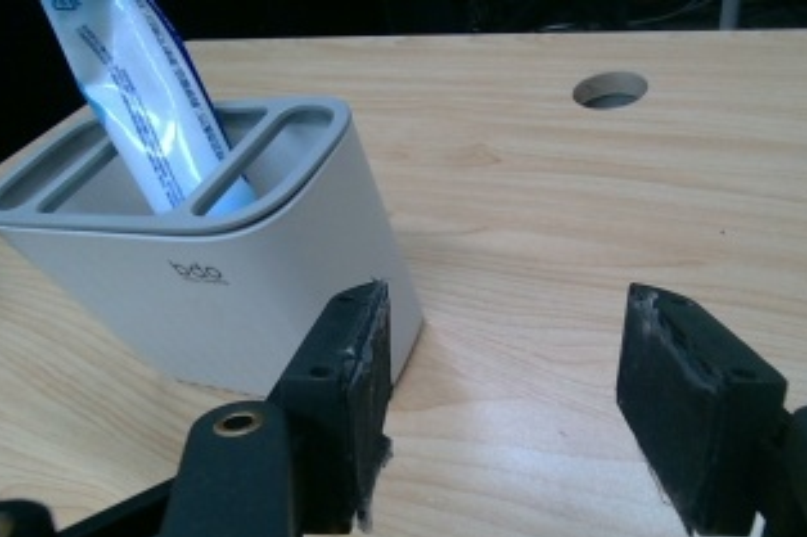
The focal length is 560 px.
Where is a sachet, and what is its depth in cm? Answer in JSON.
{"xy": [142, 88], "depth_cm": 20.7}
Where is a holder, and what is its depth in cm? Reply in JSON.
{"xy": [237, 276], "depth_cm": 18.0}
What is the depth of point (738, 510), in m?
0.077
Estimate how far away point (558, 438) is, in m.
0.220
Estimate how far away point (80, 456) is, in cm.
26.9
